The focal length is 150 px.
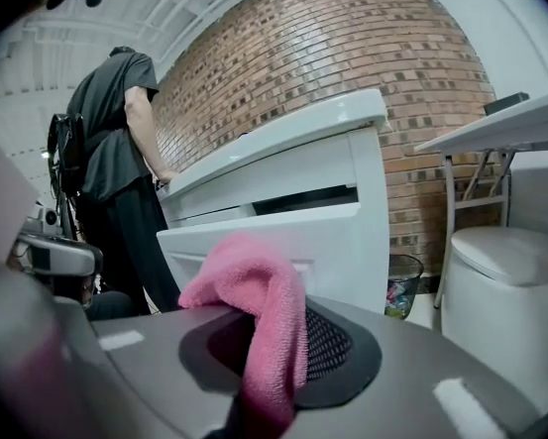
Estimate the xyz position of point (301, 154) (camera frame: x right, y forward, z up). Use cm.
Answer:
(5.3, 27.5, 12.8)

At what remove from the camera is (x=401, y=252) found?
58.9 cm

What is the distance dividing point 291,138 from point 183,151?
4.517 ft

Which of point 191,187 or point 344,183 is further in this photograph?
point 191,187

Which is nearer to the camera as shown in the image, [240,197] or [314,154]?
[314,154]

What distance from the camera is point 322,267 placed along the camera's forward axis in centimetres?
8.7

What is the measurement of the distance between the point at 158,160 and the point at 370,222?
0.65 meters

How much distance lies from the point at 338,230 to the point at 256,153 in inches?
10.52

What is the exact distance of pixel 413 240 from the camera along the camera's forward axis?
54.9 cm

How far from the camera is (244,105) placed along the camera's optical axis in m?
0.81

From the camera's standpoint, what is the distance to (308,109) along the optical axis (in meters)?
0.21

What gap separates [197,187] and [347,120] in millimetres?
459

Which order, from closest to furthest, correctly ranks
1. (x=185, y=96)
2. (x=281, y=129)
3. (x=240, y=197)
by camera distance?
(x=281, y=129), (x=240, y=197), (x=185, y=96)

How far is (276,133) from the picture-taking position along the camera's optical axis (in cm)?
25.4

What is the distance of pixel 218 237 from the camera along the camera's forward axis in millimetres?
135

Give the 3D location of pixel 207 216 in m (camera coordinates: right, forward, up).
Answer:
(-0.220, 0.475, 0.010)

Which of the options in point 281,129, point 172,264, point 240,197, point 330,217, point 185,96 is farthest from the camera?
point 185,96

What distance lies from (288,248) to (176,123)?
1738 mm

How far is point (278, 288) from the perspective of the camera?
0.08m

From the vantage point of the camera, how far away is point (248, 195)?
1.214 feet

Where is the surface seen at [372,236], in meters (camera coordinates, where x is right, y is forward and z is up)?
(0.181, 0.243, -0.031)

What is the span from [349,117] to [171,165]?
67.37 inches

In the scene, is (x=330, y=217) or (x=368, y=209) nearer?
(x=330, y=217)
